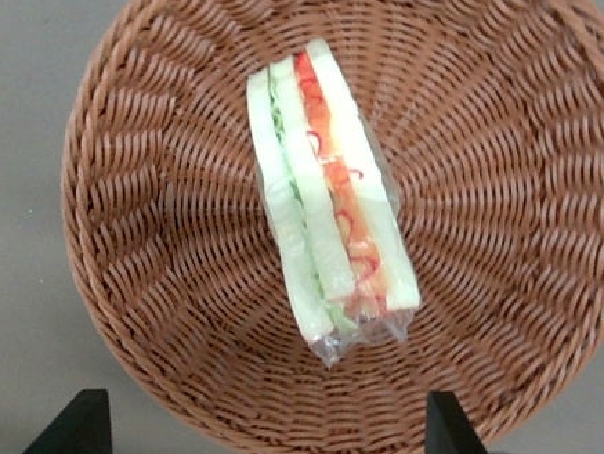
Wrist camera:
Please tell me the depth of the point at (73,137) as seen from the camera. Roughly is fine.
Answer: Approx. 26 centimeters.
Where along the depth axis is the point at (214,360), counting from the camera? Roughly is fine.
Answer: Approx. 31 centimeters.
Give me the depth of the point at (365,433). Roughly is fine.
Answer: Approx. 31 centimeters.
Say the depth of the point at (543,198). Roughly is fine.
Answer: Approx. 30 centimeters.
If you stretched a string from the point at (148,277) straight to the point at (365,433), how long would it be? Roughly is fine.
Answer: Approx. 15 centimeters.
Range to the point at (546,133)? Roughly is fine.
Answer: Approx. 29 centimeters.
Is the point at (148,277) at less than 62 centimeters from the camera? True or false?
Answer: True.
